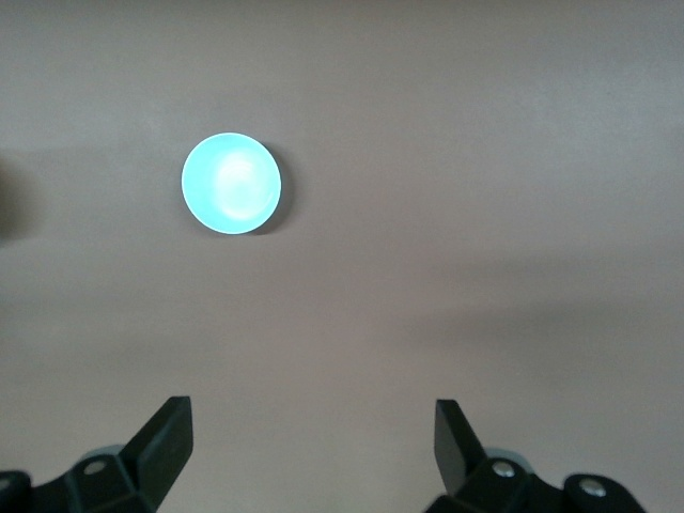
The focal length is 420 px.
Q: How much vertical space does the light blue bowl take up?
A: 2.8 centimetres
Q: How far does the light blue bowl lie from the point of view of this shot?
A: 53.5 centimetres
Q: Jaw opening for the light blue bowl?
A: 12.0 centimetres
